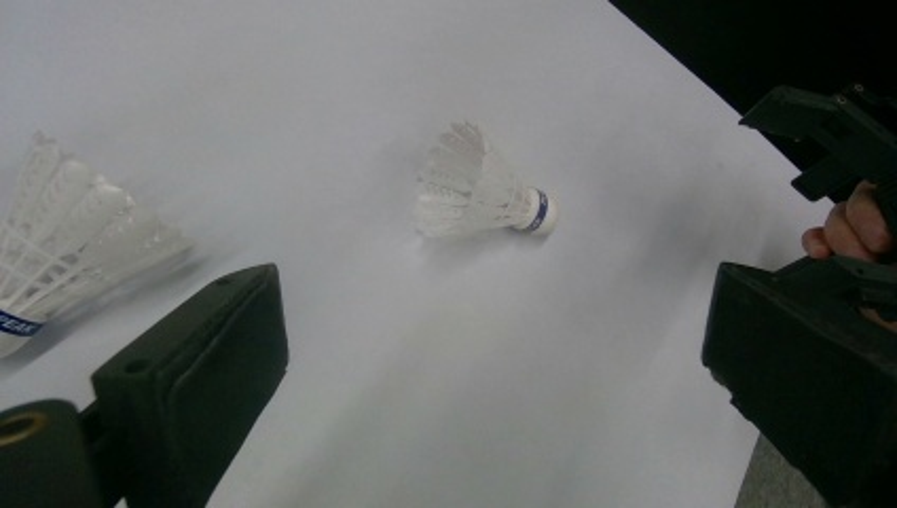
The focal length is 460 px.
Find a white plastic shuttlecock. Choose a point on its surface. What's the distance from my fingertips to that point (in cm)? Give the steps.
Where the fingertips would meet: at (488, 284), depth ~ 11.4 cm
White plastic shuttlecock: at (83, 238), depth ~ 15.9 cm
Ahead = object depth - fingertip depth = 15.9 - 11.4 = 4.5 cm
Right of the fingertips ~ -13.7 cm
Down from the fingertips ~ -1.3 cm
Distance = sqrt(ahead**2 + right**2 + down**2) = sqrt(4.5**2 + (-13.7)**2 + (-1.3)**2) = 14.5 cm
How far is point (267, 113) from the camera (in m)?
0.256
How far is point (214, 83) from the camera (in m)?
0.252
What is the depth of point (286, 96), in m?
0.265
